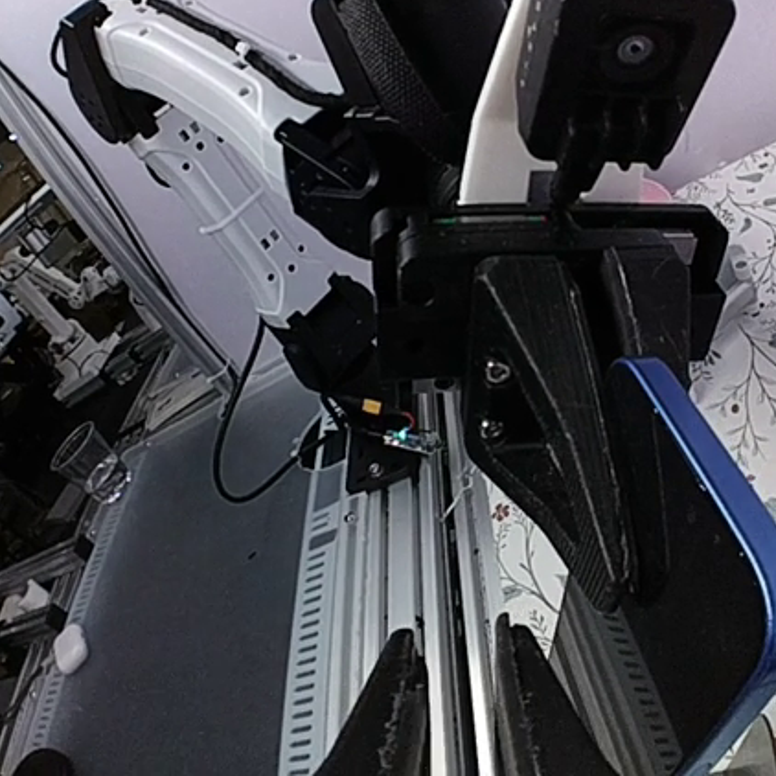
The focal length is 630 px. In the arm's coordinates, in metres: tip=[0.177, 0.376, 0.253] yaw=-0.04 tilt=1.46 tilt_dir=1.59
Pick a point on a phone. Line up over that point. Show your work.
Phone: at (699, 646)
Going straight down, the gripper lands: below the image
Error right in the image: about 0.036 m
Error up in the image: about -0.007 m, after correcting for the viewing angle (in raw pixels, the point is above the landing spot)
Image right, in the arm's axes = (cos(yaw), sin(yaw)) = (cos(-0.04), sin(-0.04)) = (0.999, -0.040)
Image up, in the arm's axes = (-sin(yaw), cos(yaw)) = (0.040, 0.999)
Move = error right * image right + error up * image up = 0.036 * (0.999, -0.040) + (-0.007) * (0.040, 0.999) = (0.036, -0.008) m
Goal = tip + move = (0.177, 0.376) + (0.036, -0.008) = (0.213, 0.368) m
Length of the move = sqrt(0.036^2 + (-0.008)^2) = 0.037 m
Already lined up (within 0.02 m)? 0.037 >= 0.02, so no
